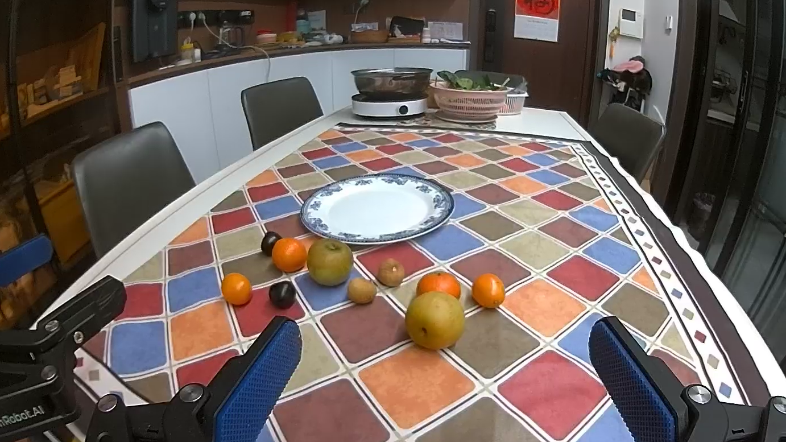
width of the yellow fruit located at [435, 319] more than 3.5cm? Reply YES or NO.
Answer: YES.
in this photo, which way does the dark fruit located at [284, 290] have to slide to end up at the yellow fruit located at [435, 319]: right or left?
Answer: Right.
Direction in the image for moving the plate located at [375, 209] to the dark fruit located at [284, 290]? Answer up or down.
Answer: Down.
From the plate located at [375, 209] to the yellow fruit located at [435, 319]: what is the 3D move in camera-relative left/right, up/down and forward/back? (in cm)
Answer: 9.3cm right, then 8.8cm down, then 23.8cm back.
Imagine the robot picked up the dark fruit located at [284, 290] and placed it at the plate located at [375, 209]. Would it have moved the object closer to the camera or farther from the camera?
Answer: Farther.
